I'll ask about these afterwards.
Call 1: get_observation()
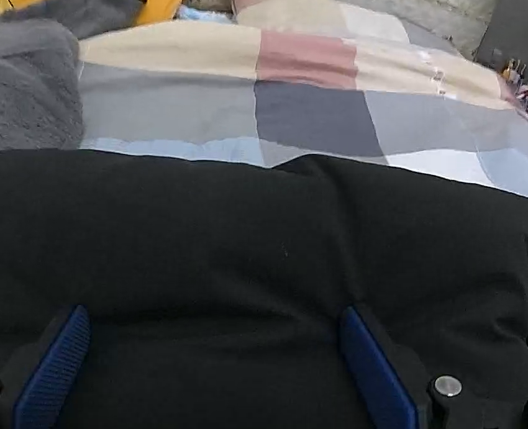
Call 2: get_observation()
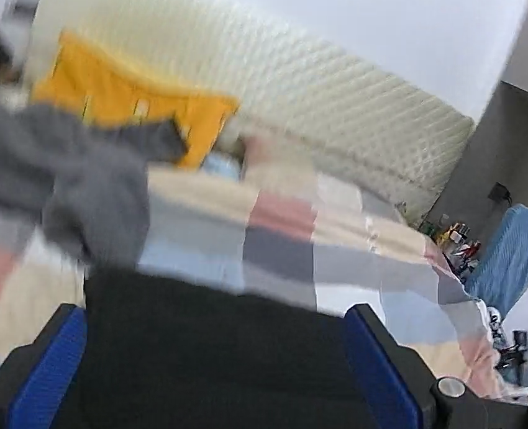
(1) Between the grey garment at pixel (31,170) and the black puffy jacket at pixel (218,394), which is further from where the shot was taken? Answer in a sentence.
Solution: The grey garment is the more distant one.
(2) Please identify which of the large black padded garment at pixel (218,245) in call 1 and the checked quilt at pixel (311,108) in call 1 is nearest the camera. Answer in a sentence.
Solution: The large black padded garment sits closer.
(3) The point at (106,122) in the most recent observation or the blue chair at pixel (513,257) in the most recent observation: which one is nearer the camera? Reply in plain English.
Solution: Looks like the point at (106,122) in the most recent observation.
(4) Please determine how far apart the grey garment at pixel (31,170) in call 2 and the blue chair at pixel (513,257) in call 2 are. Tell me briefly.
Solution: About 1543 mm, straight-line.
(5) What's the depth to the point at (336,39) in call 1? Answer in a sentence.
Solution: That's 653 mm.
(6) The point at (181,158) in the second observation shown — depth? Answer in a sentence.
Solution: It's about 1047 mm away.
